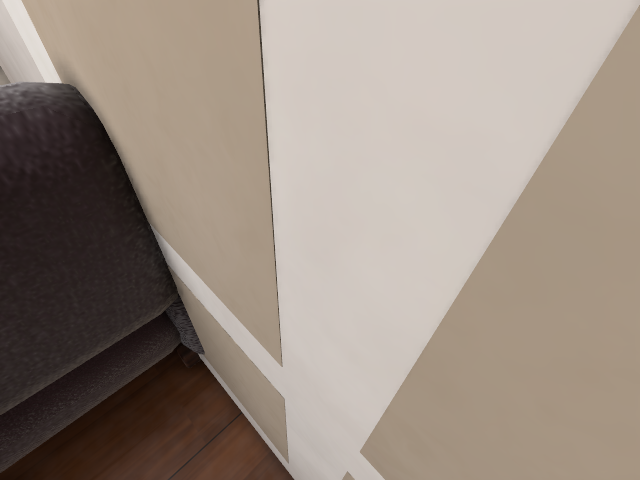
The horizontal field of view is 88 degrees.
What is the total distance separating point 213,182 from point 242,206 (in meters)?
0.04

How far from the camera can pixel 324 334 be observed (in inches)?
9.95

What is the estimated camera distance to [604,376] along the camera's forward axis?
105 mm

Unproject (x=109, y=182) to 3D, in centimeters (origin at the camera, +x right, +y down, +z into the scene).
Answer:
(-29.0, -7.9, 45.4)

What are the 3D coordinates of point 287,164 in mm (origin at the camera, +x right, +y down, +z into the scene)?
(-17, -40, 175)

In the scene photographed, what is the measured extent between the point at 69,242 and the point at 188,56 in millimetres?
390

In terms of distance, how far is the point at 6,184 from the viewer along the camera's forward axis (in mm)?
372

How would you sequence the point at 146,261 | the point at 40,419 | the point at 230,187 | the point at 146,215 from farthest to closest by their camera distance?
the point at 40,419 → the point at 146,261 → the point at 146,215 → the point at 230,187

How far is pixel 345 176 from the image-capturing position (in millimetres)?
147

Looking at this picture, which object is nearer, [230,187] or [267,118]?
[267,118]

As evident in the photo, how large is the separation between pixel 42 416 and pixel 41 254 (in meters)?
0.46

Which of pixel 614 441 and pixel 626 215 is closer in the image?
pixel 626 215

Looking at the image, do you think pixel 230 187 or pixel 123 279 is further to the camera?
pixel 123 279

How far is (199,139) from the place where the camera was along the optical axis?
0.779ft

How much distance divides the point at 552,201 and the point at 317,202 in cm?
10.5

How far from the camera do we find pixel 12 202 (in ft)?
1.25

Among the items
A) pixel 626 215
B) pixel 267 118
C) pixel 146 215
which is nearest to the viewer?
pixel 626 215

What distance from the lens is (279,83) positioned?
0.15 m

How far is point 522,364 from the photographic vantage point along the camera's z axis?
12.7 cm

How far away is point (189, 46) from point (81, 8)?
0.589ft

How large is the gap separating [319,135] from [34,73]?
4.927 feet

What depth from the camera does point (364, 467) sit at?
1.158 ft

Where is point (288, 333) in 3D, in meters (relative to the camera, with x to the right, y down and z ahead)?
(-0.030, 0.089, 0.313)
